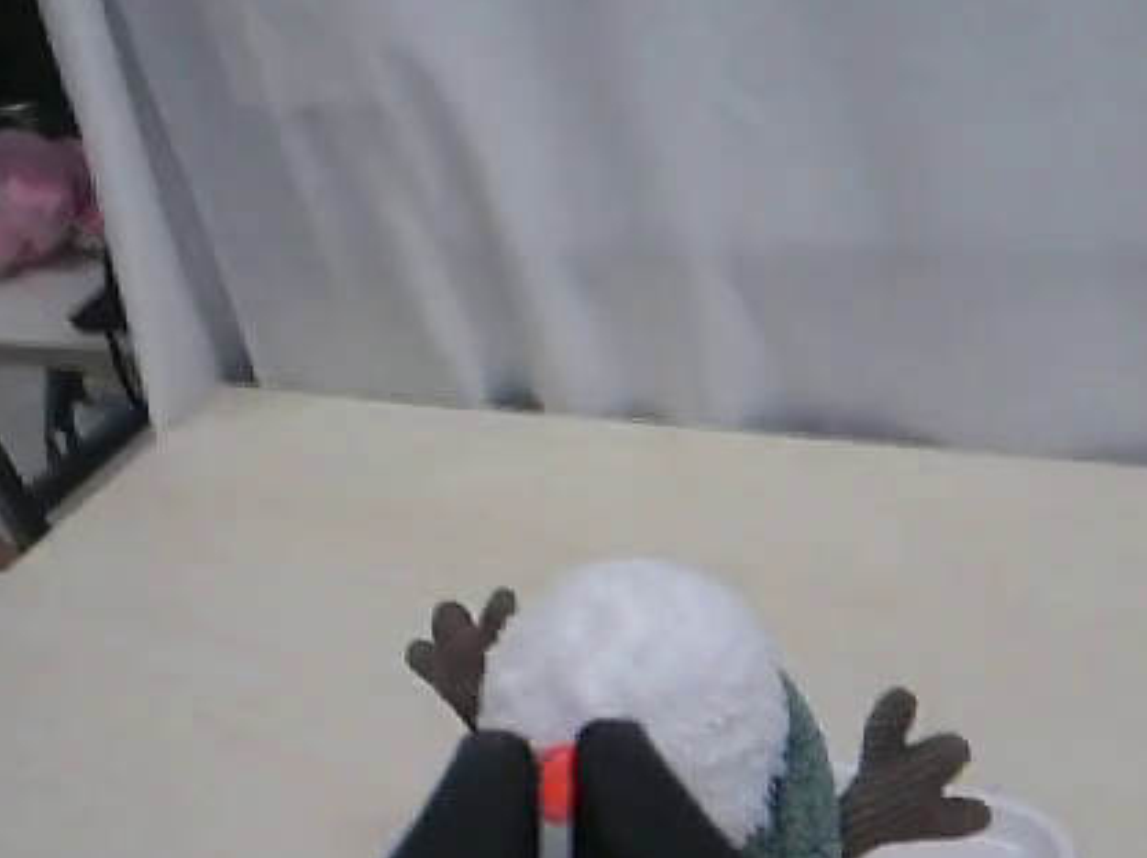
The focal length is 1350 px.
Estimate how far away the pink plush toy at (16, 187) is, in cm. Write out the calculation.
True span ≈ 12.3 cm
Opposite edges: (3, 131), (35, 265)
Apparent span = √((35 - 3)² + (265 - 131)²) = 138 px
Depth = focal length · true span / apparent span = 1350 · 12.3 / 138 = 120.3 cm
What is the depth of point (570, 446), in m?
0.867
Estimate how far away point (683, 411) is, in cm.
86.8
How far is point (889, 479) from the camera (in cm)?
77.2
